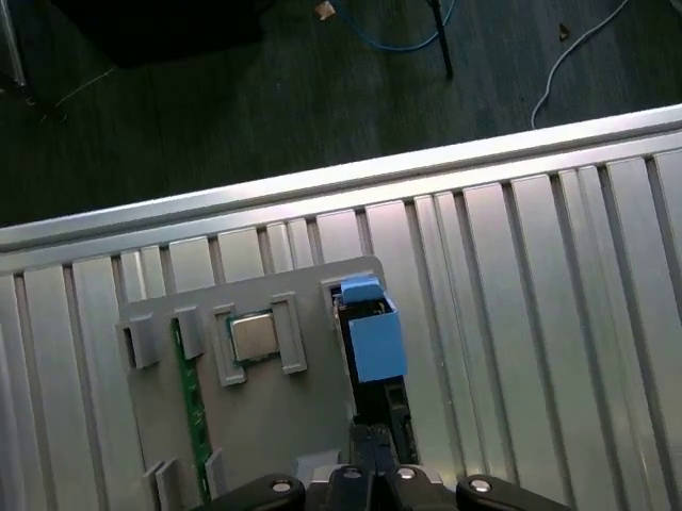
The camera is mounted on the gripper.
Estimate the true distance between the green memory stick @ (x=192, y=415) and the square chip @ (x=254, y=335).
7.0 centimeters.
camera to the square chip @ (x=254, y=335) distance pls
31.3 centimeters.
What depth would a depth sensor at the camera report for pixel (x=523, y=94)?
118.3 centimeters.
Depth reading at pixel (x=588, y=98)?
118.5 centimeters.
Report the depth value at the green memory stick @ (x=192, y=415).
29.8 centimeters.
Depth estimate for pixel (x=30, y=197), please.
115.7 centimeters.
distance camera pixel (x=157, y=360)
31.8 centimeters.
